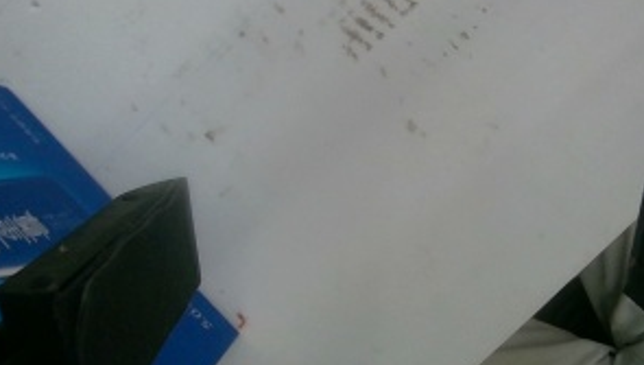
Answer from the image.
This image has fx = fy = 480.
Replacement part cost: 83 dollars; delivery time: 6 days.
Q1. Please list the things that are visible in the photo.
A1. A marked white surface, a blue printed item, a dark gripper-like object and some black and pale patterned material are visible.

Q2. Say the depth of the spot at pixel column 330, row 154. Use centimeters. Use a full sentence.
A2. Looking through the camera, the spot at pixel column 330, row 154 is about 34.1cm away.

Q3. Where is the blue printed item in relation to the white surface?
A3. The blue printed item appears to be lying on the white surface.

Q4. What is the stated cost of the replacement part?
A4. 83 dollars

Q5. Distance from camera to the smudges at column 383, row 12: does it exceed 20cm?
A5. Yes.

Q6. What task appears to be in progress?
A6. Possibly reaching for the blue item

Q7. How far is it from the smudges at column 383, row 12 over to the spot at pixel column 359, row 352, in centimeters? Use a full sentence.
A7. Measured point to point, the smudges at column 383, row 12 and the spot at pixel column 359, row 352 are 24.7cm apart.

